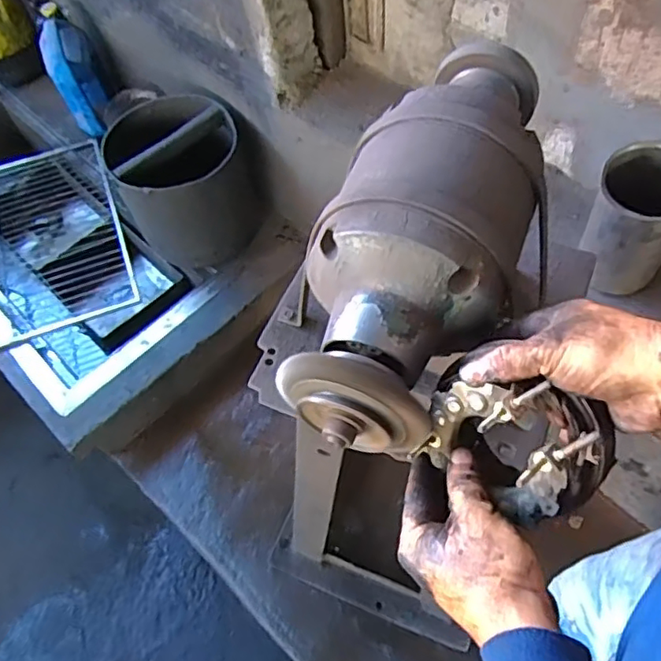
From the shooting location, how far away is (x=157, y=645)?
74.60 inches

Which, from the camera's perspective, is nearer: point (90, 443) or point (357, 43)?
point (357, 43)

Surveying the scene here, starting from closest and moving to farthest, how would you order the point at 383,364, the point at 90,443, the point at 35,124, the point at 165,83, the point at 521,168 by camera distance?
the point at 383,364, the point at 521,168, the point at 90,443, the point at 165,83, the point at 35,124

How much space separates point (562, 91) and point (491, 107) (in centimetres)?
53.8

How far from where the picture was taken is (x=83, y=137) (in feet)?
5.955

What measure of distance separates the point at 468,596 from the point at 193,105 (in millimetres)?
1288

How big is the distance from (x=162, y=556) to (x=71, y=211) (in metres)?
1.162

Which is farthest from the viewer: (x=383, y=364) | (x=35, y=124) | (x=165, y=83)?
(x=35, y=124)

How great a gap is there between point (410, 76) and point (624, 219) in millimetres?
550

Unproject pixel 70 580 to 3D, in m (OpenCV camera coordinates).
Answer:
(-0.866, 0.832, 1.996)

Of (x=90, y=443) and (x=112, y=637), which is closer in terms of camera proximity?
(x=90, y=443)

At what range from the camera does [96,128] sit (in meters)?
1.732

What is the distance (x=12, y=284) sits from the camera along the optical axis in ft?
5.485

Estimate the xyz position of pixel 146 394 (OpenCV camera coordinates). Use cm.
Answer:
(-43.4, 15.0, 142.2)

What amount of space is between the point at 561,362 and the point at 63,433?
119.2 cm

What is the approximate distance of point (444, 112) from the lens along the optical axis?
0.486m

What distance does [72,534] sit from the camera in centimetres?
209.9

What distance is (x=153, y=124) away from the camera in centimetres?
139.7

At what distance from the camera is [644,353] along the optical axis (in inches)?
14.00

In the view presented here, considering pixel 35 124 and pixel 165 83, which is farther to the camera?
pixel 35 124

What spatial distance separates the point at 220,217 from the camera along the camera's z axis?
1.412 m

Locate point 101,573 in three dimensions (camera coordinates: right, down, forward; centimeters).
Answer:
(-76.8, 81.6, 200.9)

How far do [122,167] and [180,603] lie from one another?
1.420m
